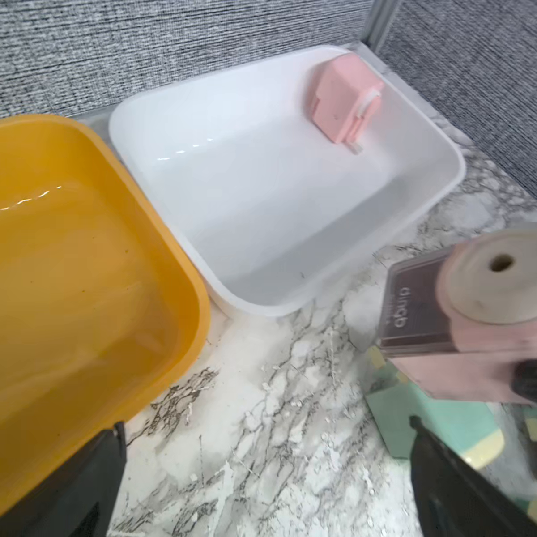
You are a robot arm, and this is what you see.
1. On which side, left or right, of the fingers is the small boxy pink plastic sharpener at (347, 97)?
Right, no doubt.
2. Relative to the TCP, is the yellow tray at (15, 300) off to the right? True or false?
false
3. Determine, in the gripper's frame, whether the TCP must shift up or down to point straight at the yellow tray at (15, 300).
Shift down.
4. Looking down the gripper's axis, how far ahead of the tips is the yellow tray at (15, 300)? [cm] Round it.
Around 15 cm forward.
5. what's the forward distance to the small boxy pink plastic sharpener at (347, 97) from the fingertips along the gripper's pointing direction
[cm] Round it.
Approximately 35 cm.
